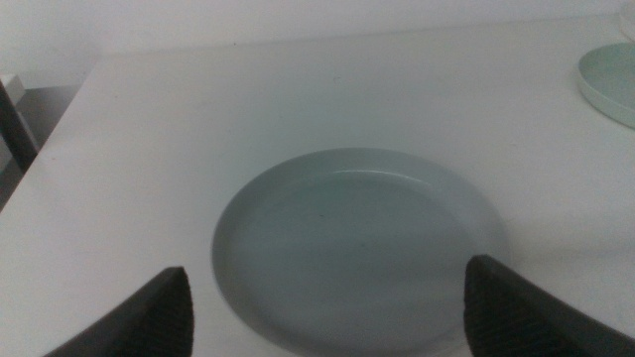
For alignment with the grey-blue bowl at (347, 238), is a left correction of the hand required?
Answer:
nope
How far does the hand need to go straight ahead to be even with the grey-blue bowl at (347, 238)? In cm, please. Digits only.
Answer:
17.7
